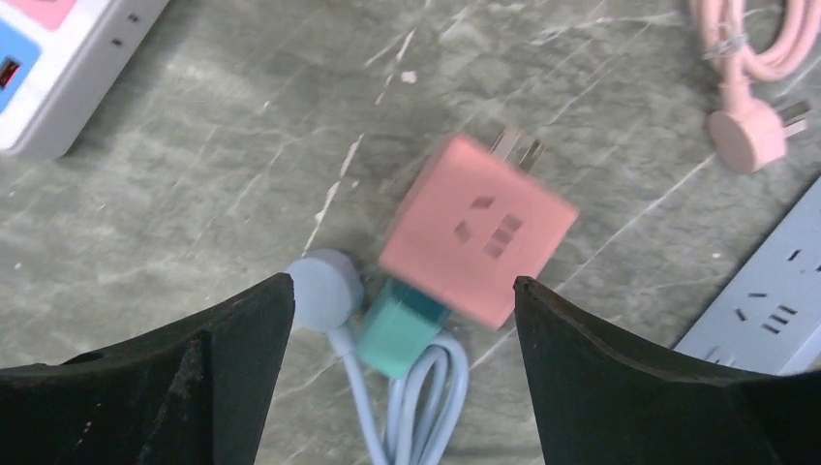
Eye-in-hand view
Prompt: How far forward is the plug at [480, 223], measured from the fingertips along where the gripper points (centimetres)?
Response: Around 2.2 cm

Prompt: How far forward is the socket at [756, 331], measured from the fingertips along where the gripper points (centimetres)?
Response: Around 1.8 cm

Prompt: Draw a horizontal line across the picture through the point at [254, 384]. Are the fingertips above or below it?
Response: Above

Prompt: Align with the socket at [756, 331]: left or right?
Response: Right

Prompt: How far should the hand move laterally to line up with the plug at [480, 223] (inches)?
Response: 1.1 in to the right

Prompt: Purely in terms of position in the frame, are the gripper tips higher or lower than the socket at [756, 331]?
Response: Higher

